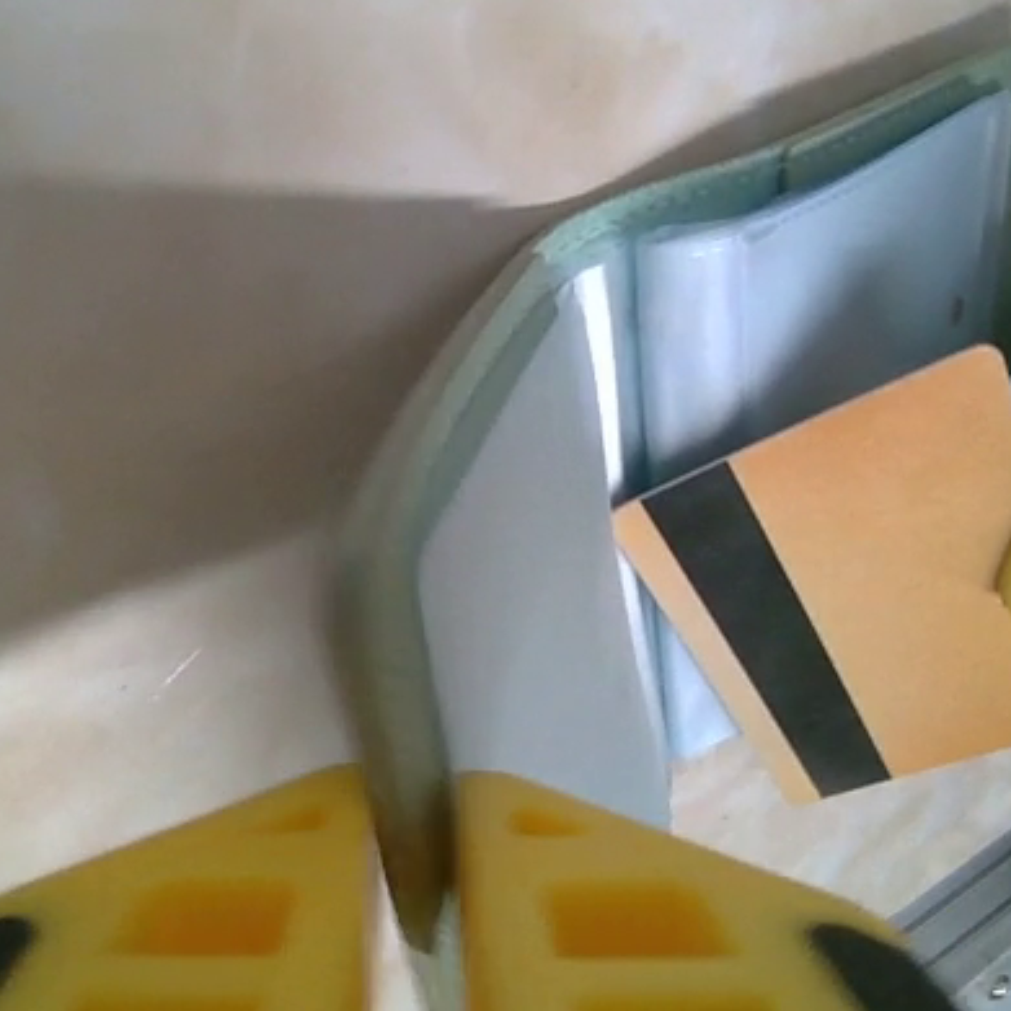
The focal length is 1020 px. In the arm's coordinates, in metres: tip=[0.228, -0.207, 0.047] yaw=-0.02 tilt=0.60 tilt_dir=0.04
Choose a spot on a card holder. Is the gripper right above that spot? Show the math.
Card holder: at (508, 544)
Going straight down, the gripper lands at: (250, 633)
Offset right in the image ~ 0.027 m
Offset up in the image ~ 0.011 m
Image right, in the arm's axes = (cos(yaw), sin(yaw)) = (cos(-0.02), sin(-0.02)) = (1.000, -0.020)
Image up, in the arm's axes = (-sin(yaw), cos(yaw)) = (0.020, 1.000)
Move = offset right * image right + offset up * image up = 0.027 * (1.000, -0.020) + 0.011 * (0.020, 1.000) = (0.027, 0.010) m
Goal = tip + move = (0.228, -0.207) + (0.027, 0.010) = (0.255, -0.197) m
Length of the move = sqrt(0.027**2 + 0.010**2) = 0.029 m
Lined up (within 0.02 m)? 0.029 >= 0.02, so no
